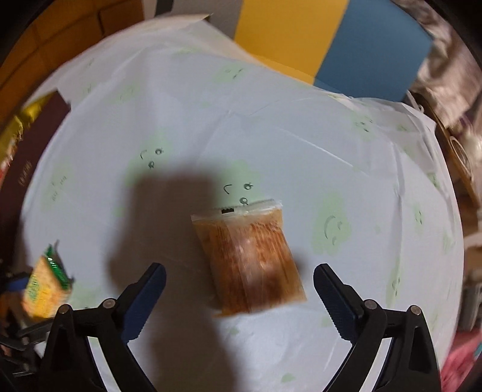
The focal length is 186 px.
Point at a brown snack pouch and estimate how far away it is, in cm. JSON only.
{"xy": [250, 259], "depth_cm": 12.5}
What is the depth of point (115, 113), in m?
0.174
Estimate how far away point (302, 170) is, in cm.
17.8
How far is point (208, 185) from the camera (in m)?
0.161
